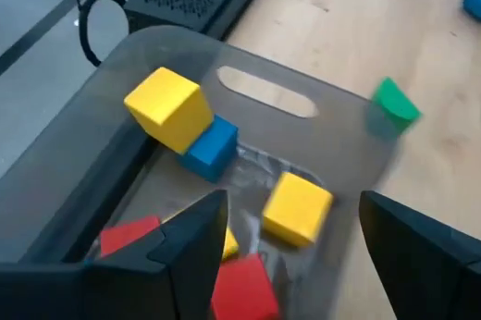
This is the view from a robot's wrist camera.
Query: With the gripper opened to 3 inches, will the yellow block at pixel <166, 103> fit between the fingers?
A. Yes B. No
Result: A
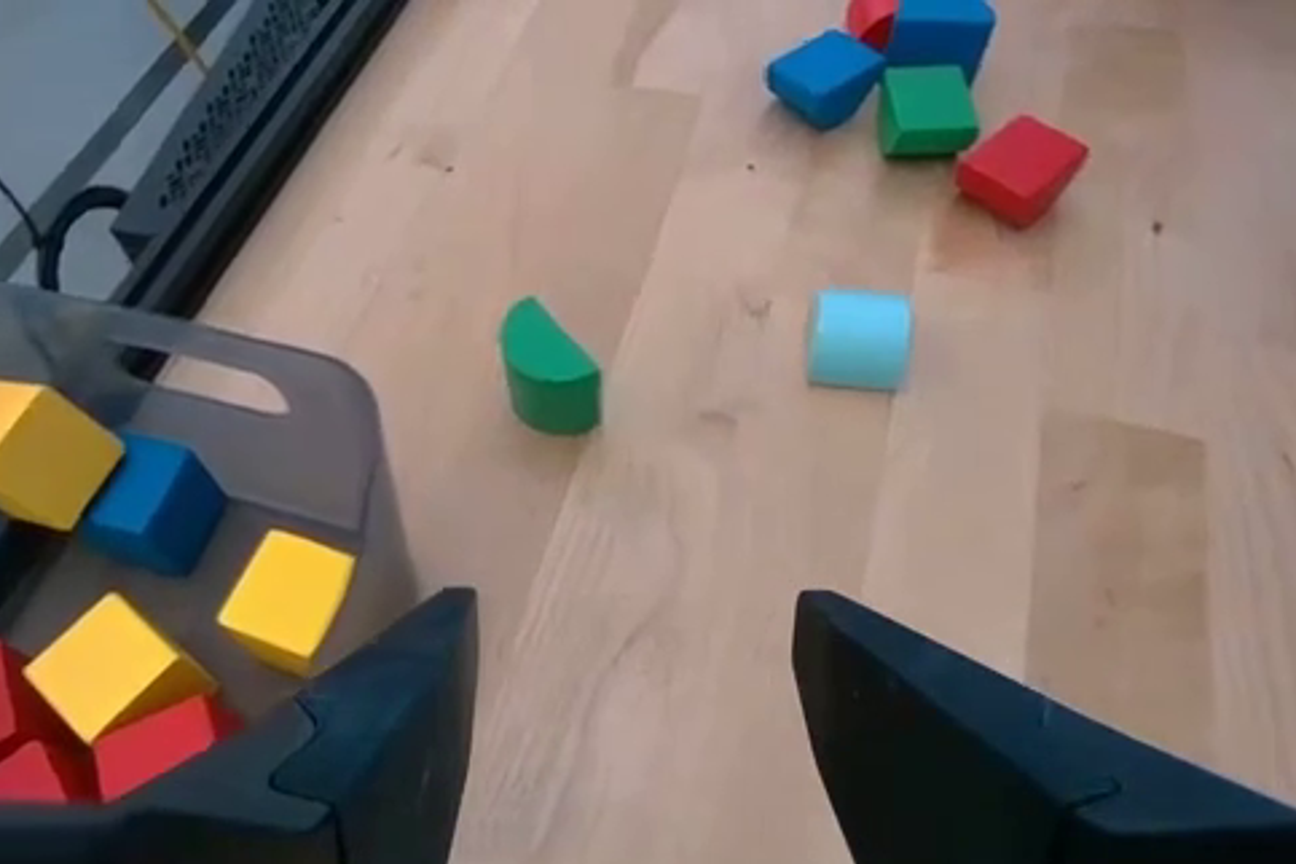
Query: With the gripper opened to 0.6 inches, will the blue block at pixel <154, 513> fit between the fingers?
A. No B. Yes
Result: A
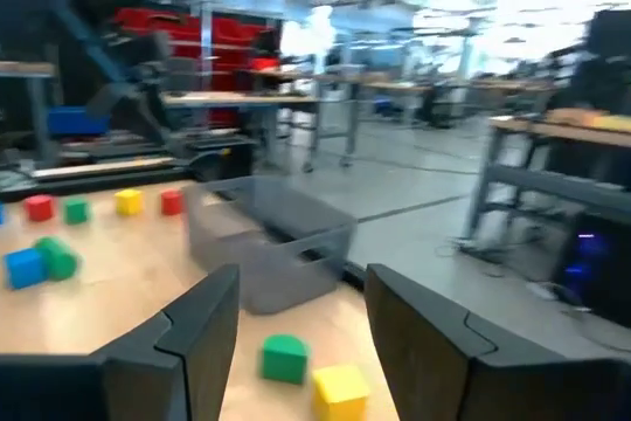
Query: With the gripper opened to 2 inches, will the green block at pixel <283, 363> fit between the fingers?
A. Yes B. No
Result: A
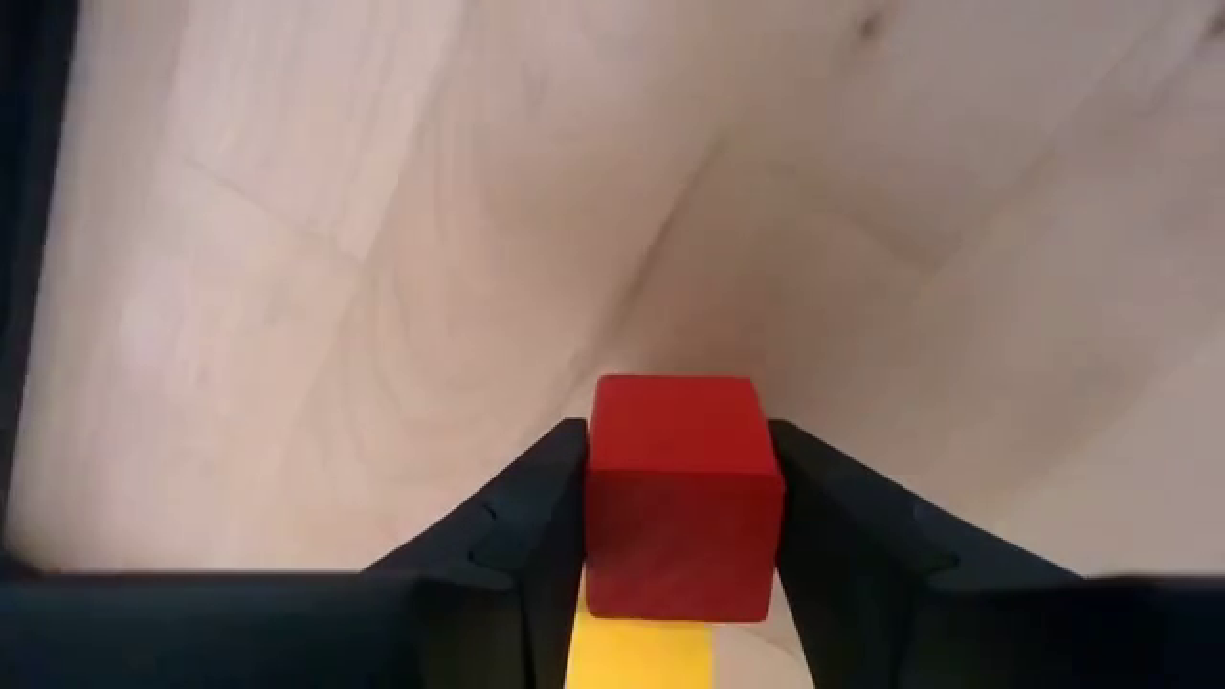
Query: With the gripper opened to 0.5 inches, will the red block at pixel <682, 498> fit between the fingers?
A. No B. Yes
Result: A
